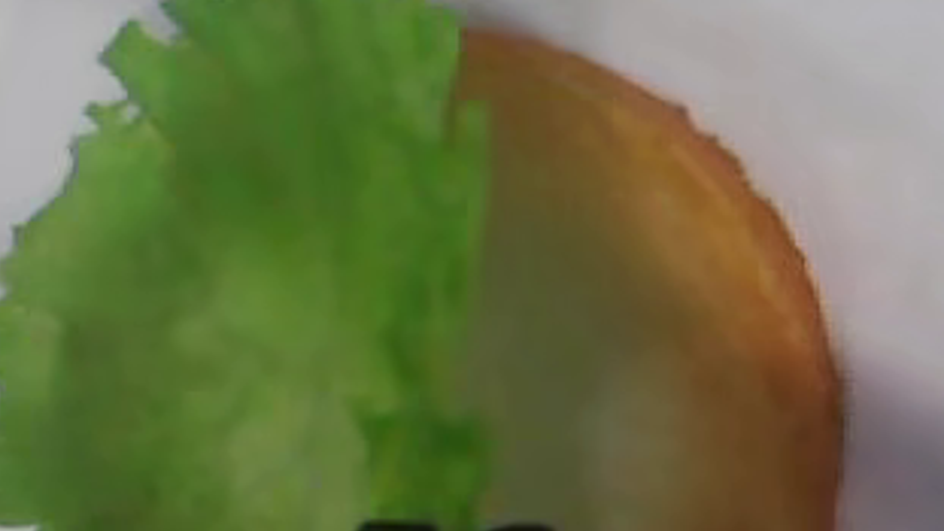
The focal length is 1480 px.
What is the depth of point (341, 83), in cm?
16.4
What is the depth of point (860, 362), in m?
0.16
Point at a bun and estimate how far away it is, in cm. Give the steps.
Location: (654, 374)
Opposite edges: (469, 390), (835, 375)
Size in pixels = √((835 − 469)² + (390 − 375)²) = 366 px
Real size ≈ 3.9 cm
Distance = focal length × real size ÷ size in pixels = 1480 × 3.9 ÷ 366 = 15.8 cm
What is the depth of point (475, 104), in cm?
15.7
